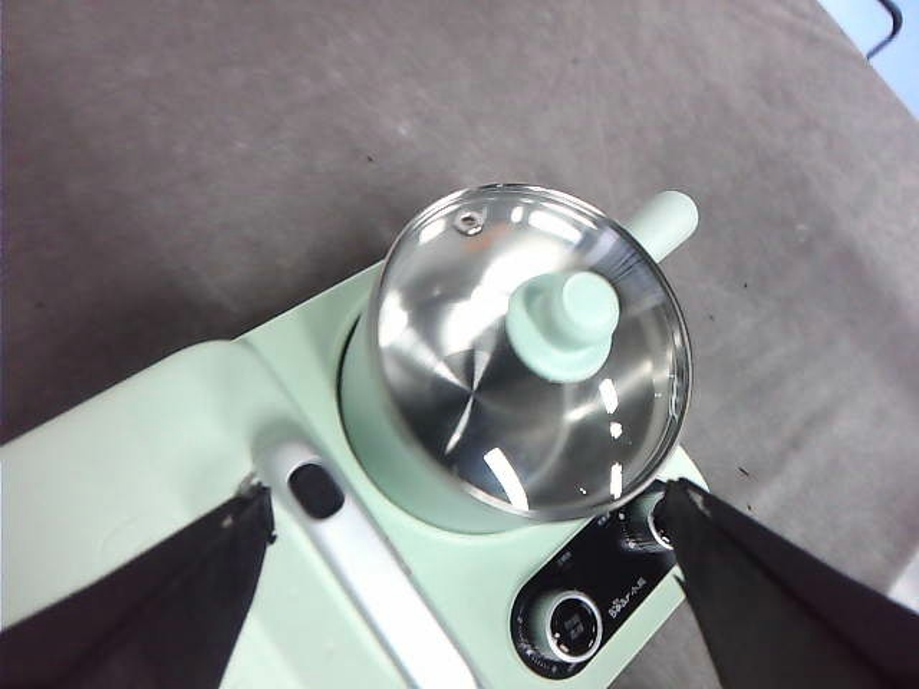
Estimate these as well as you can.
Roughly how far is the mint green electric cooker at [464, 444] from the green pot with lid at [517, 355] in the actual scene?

43 mm

